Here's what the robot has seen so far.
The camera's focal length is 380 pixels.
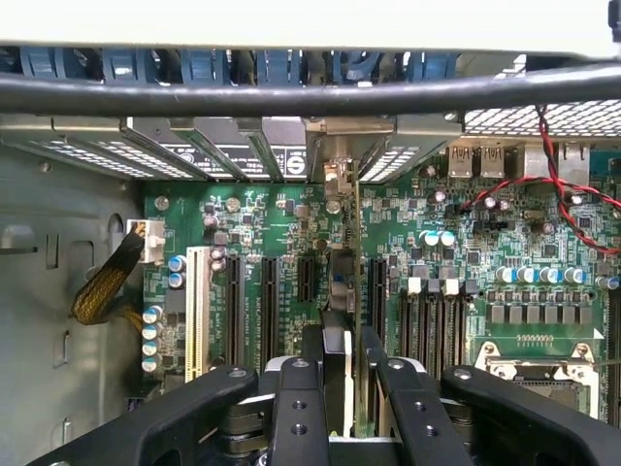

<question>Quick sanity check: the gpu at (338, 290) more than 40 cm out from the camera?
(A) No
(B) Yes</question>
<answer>(A)</answer>
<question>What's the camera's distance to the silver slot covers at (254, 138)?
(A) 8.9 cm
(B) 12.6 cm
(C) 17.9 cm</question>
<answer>(B)</answer>
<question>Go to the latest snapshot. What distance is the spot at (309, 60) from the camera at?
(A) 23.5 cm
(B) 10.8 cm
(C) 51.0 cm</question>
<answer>(B)</answer>
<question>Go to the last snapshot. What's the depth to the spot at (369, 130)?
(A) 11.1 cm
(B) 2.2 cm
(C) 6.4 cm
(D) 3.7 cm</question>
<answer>(A)</answer>
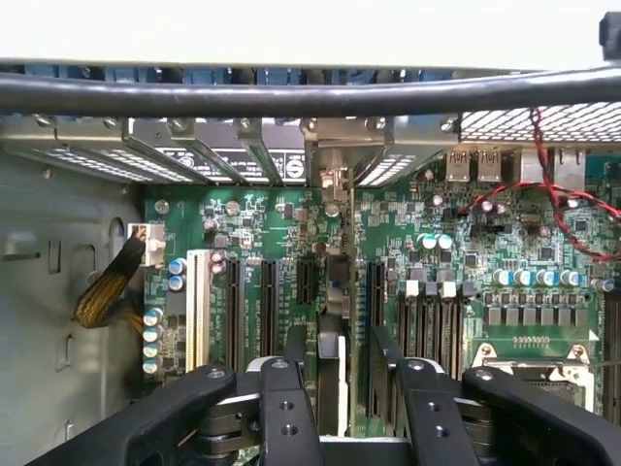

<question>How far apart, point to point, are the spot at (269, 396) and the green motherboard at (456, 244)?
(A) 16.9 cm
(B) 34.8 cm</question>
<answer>(A)</answer>
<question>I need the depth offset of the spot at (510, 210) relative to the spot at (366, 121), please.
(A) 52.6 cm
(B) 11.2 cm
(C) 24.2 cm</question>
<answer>(B)</answer>
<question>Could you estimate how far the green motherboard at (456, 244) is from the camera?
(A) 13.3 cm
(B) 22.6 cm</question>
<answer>(B)</answer>
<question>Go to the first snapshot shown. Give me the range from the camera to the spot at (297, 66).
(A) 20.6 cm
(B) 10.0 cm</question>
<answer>(B)</answer>
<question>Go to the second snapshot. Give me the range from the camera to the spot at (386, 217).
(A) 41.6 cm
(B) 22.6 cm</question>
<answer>(B)</answer>
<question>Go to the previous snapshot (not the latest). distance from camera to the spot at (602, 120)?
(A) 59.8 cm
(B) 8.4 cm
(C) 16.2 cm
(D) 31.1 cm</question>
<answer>(C)</answer>
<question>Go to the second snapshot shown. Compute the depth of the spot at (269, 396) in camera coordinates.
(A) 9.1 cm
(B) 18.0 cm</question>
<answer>(A)</answer>
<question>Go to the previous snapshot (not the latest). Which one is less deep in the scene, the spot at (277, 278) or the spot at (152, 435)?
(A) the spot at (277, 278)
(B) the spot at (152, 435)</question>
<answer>(B)</answer>
